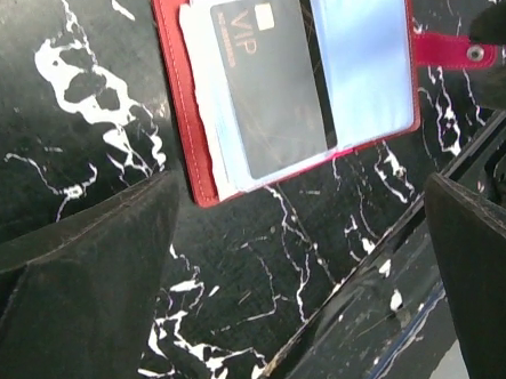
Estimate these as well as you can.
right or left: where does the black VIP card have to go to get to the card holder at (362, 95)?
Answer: Right.
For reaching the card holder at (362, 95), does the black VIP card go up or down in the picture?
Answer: Down.
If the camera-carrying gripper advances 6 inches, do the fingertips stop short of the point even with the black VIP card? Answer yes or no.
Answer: No.
